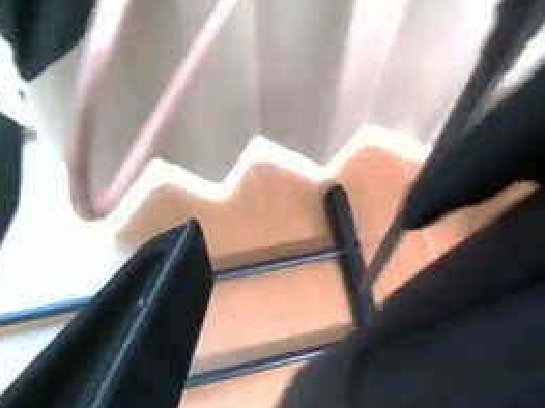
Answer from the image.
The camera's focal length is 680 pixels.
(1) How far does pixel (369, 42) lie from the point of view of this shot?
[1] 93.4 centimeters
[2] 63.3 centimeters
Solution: 1
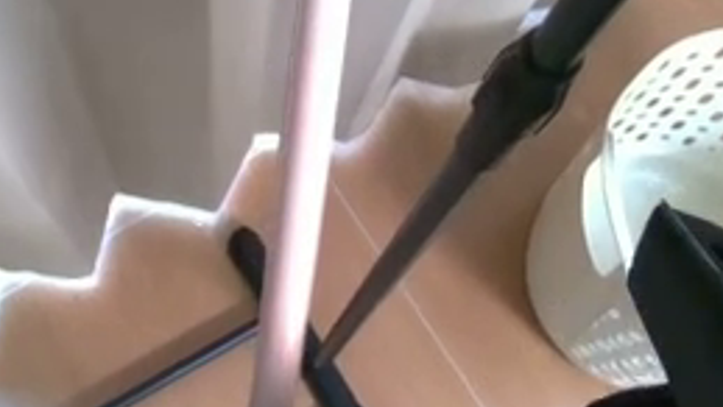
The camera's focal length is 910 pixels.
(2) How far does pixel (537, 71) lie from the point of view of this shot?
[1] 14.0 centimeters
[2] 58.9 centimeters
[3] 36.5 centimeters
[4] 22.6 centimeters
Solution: 3
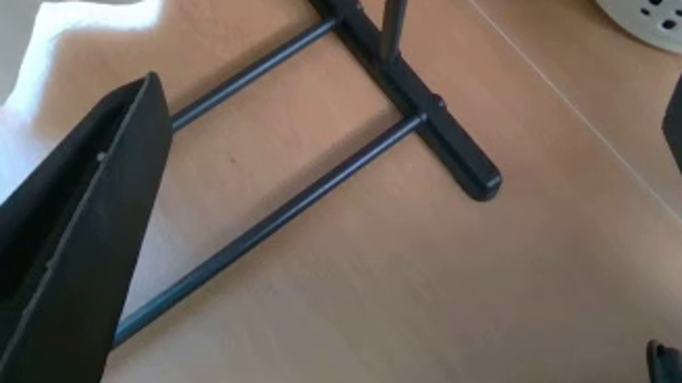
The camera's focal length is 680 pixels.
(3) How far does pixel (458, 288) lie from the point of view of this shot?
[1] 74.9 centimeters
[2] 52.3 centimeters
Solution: 1
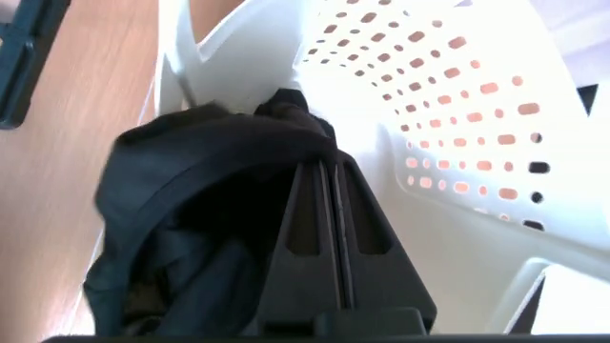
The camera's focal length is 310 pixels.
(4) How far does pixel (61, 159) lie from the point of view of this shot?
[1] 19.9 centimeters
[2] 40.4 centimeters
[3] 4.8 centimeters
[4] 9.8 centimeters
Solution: 2
